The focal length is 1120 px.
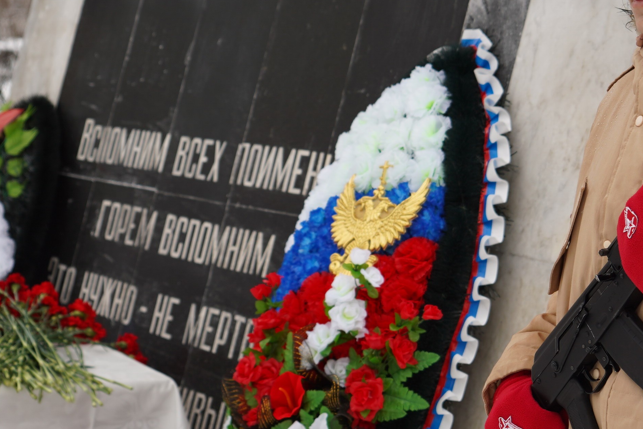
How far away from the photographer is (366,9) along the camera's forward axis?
357cm

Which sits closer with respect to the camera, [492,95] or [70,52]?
[492,95]

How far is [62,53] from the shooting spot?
5031 millimetres

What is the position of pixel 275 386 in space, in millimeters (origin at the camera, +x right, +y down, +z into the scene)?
(-114, 433, 2820)

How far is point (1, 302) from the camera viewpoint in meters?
3.67

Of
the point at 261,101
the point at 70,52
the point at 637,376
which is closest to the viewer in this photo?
the point at 637,376

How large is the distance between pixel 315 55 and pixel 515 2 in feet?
2.76

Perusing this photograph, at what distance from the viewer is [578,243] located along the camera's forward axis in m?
2.03

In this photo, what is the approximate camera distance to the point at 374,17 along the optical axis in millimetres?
3530

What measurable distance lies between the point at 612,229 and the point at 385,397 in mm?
1019

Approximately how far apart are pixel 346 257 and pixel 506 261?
424 mm

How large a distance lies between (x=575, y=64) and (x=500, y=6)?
36 cm

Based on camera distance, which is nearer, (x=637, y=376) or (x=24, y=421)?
(x=637, y=376)

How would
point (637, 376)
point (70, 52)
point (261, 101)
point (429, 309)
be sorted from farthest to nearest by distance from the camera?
point (70, 52)
point (261, 101)
point (429, 309)
point (637, 376)

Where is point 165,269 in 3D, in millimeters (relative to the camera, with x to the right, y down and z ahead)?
(-566, 200, 4093)

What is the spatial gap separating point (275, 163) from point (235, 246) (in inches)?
12.6

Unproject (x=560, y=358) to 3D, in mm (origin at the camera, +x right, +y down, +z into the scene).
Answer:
(408, 246, 1898)

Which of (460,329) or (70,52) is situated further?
(70,52)

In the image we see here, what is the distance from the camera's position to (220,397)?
3.66 meters

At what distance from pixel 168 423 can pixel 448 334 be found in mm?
969

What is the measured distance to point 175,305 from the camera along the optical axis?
3990mm

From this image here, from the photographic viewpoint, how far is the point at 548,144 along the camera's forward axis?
290 cm

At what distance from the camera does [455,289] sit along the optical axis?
110 inches
